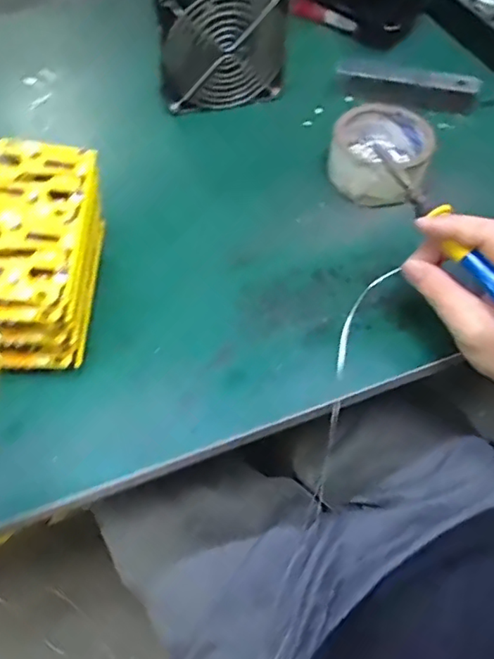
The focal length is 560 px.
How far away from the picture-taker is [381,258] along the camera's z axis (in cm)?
48.0

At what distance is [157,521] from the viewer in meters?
0.515

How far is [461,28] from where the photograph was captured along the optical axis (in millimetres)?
657

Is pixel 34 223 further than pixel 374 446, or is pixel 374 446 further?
pixel 374 446

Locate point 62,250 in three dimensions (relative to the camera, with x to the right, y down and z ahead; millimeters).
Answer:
(-123, -53, 367)

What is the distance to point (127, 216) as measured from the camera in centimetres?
170.2

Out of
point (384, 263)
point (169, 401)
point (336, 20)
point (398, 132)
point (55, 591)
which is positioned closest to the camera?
point (169, 401)

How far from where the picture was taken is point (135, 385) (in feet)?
1.367

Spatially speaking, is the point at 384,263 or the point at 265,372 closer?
the point at 265,372

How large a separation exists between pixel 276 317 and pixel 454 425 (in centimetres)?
23.6

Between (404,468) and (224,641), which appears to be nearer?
(224,641)

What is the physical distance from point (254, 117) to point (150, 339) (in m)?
0.331

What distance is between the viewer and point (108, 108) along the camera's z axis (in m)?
1.540

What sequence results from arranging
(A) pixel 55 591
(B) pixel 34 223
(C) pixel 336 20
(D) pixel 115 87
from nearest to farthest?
(B) pixel 34 223, (C) pixel 336 20, (A) pixel 55 591, (D) pixel 115 87

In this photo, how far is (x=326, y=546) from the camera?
0.503 metres

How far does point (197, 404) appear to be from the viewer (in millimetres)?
417

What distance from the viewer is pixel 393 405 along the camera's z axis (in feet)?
1.835

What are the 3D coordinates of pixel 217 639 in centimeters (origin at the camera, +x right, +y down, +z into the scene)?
(-2.6, 27.0, 48.2)

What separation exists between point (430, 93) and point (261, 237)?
238mm

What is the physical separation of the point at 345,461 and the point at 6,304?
37.5 cm

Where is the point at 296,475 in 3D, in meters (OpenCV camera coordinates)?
(0.056, 0.167, 0.640)

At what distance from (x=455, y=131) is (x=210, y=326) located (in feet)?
1.082

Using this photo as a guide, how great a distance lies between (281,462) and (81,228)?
1.228 ft
